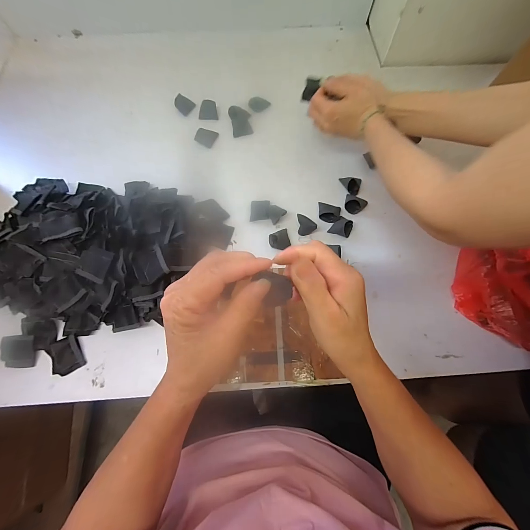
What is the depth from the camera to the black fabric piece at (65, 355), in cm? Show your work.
Opposite edges: (58, 340), (70, 373)
True span across the view ≈ 5.5 cm
Span in pixels = √((70 - 58)² + (373 - 340)²) = 35 px
Focal length ≈ 250 px
Depth = focal length · true span / span in pixels = 250 · 5.5 / 35 = 39.3 cm
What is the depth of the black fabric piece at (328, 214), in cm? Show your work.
Opposite edges: (318, 212), (340, 212)
True span across the view ≈ 4.1 cm
Span in pixels = 340 - 318 = 22 px
Depth = focal length · true span / span in pixels = 250 · 4.1 / 22 = 46.6 cm
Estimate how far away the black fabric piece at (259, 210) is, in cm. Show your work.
Opposite edges: (259, 200), (259, 221)
True span across the view ≈ 3.8 cm
Span in pixels = 221 - 200 = 21 px
Depth = focal length · true span / span in pixels = 250 · 3.8 / 21 = 45.2 cm
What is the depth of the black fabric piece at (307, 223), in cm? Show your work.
Opposite edges: (302, 214), (302, 236)
True span across the view ≈ 3.9 cm
Span in pixels = 236 - 214 = 22 px
Depth = focal length · true span / span in pixels = 250 · 3.9 / 22 = 44.3 cm
